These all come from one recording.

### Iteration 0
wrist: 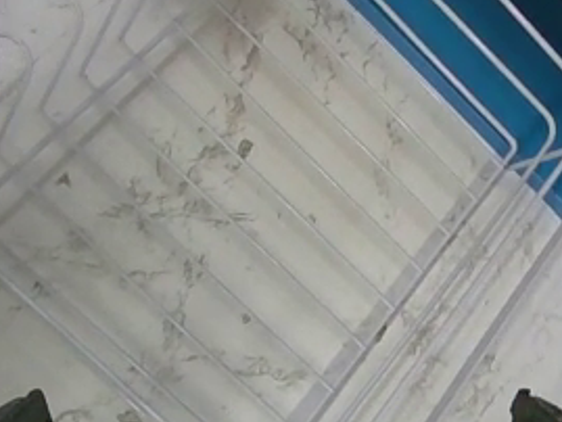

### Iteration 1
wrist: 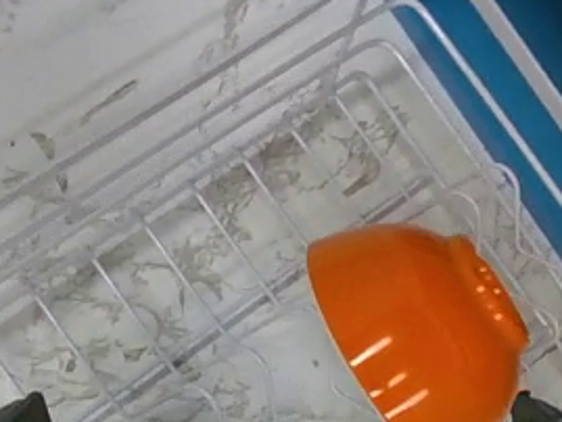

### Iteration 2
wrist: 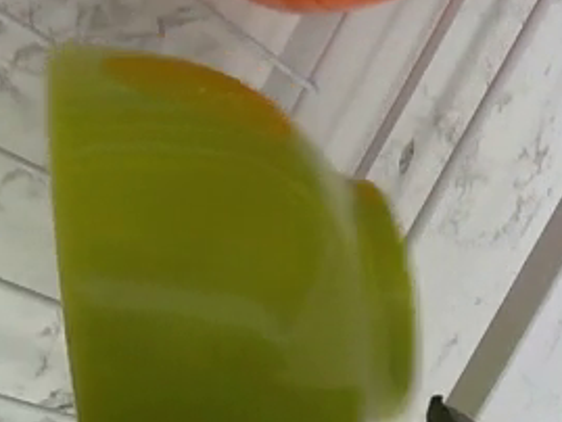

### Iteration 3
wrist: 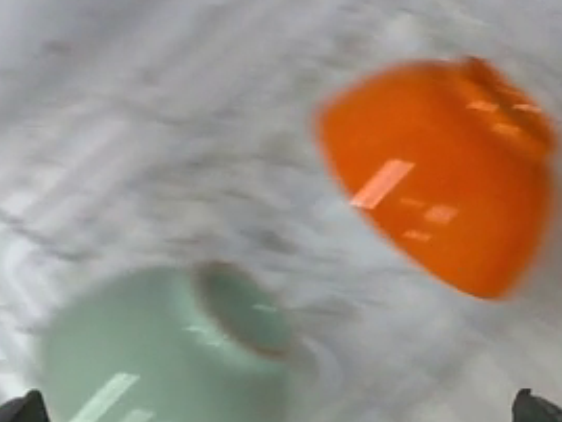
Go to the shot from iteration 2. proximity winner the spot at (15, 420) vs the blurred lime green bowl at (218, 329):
The blurred lime green bowl at (218, 329).
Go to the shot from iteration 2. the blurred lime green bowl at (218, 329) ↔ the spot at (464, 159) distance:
22 centimetres.
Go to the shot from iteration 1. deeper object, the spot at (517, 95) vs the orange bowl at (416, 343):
The spot at (517, 95).
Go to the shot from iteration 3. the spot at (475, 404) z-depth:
39 centimetres.
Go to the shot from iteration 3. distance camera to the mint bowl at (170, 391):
30 centimetres.
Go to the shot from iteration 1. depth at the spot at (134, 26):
44 centimetres.
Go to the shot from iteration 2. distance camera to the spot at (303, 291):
13 centimetres.
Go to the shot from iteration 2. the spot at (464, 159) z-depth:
32 centimetres.
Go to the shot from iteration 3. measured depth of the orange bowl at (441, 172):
32 centimetres.
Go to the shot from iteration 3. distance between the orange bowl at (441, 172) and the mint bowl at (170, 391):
13 centimetres.
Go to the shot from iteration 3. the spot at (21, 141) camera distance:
49 centimetres.
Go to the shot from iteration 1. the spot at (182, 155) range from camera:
42 centimetres.
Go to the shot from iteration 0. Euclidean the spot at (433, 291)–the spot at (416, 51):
15 centimetres.
